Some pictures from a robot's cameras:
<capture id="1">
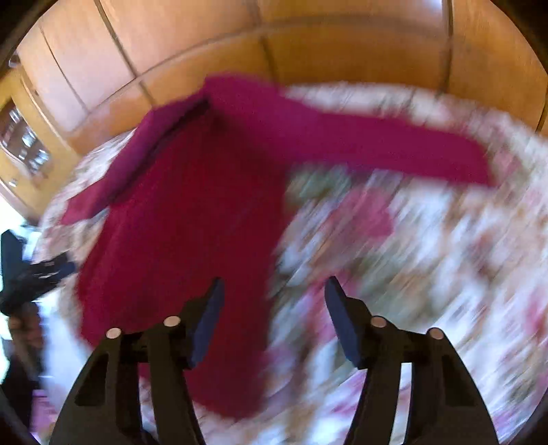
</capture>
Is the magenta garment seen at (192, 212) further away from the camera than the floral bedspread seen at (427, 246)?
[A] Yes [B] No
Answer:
A
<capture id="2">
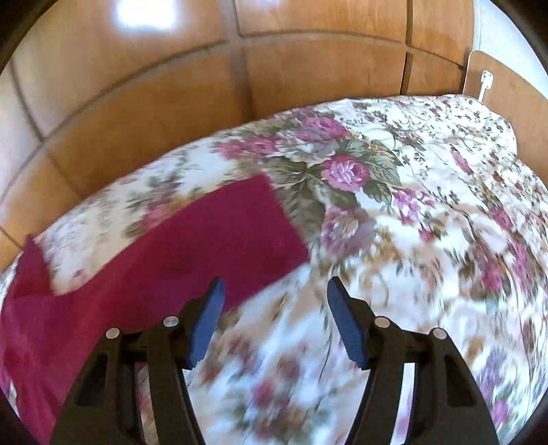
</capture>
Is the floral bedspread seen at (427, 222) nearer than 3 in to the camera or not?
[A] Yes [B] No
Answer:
B
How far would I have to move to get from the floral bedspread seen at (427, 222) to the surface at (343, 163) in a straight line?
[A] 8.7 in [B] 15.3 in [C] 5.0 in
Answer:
C
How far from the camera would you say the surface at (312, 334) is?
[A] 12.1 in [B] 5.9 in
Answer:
B
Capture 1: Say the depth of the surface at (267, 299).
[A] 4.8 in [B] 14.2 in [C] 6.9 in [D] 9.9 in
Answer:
C
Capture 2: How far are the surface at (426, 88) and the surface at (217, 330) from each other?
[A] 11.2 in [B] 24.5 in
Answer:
B
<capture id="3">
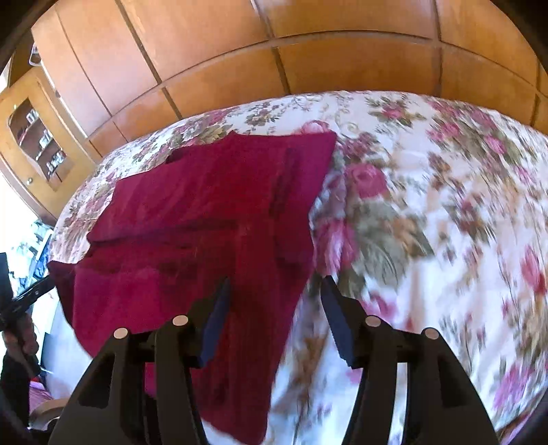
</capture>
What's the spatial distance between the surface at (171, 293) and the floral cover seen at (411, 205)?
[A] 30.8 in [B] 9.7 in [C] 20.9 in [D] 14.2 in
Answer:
B
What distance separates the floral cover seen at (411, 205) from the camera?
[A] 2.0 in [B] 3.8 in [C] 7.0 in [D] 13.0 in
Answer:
C
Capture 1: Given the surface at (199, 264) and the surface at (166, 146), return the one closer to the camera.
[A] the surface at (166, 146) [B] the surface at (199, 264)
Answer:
B
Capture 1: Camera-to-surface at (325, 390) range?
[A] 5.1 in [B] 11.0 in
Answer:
A
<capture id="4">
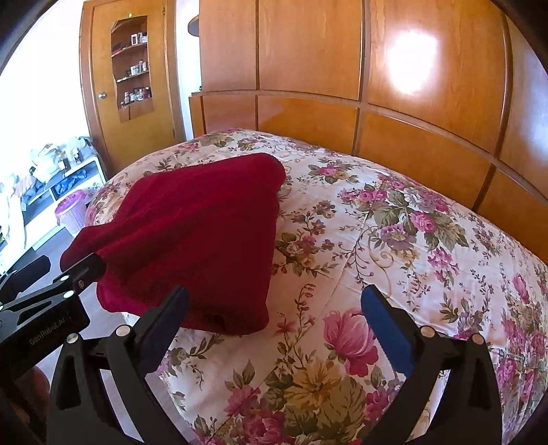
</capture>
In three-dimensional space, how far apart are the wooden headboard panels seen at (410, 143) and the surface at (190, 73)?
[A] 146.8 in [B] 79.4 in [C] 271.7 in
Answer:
B
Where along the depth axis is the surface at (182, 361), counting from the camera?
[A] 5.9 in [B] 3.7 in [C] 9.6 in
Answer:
A
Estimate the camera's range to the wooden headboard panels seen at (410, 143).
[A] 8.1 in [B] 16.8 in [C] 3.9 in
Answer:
B
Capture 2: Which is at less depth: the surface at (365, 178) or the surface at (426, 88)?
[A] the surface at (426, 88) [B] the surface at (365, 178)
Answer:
B
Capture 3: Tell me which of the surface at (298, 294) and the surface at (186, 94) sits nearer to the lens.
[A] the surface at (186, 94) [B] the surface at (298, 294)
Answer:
B
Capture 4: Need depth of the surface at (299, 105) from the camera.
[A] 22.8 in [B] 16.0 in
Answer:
A
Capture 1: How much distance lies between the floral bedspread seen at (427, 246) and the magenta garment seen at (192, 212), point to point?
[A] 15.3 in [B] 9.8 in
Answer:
B
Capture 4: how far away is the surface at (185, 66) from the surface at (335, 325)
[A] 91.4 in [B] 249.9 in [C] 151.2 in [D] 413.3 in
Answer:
A
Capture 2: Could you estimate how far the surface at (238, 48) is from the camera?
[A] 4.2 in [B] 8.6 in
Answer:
B
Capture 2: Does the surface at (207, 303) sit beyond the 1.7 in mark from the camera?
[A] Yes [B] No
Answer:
A
